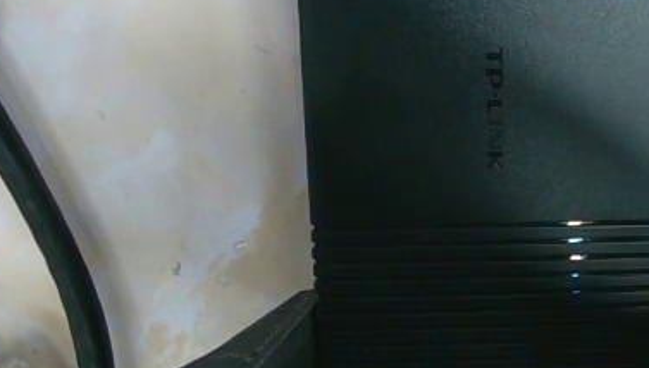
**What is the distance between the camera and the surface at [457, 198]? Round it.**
0.13 metres

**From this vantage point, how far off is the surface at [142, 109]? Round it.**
0.16 metres

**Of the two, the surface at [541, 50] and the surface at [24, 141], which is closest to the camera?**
the surface at [541, 50]

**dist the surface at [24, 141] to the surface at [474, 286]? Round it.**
0.09 metres

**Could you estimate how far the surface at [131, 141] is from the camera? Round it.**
0.16 metres

